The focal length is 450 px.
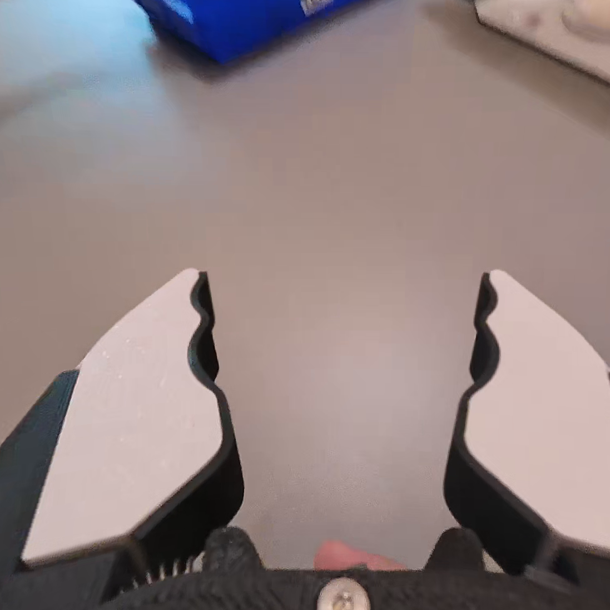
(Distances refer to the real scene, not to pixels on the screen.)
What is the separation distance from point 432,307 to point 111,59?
45.5cm

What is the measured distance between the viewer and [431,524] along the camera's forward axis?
21.7cm

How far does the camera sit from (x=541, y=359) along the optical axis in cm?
8.7

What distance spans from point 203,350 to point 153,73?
47.4cm

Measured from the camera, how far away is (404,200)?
13.14 inches

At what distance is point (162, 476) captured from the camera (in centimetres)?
7.1

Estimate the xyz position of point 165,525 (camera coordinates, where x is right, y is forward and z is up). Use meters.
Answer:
(-0.019, 0.066, -0.031)

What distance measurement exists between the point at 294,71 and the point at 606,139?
0.29m

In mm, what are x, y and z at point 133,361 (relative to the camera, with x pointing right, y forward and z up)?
(-34, 94, -11)

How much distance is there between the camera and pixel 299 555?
0.22m

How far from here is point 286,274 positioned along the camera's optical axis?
313 millimetres

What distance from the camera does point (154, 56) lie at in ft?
1.62

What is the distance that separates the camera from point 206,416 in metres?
0.08

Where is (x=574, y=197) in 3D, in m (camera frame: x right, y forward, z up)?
(0.199, 0.311, 0.080)

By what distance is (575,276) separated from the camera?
0.28 m
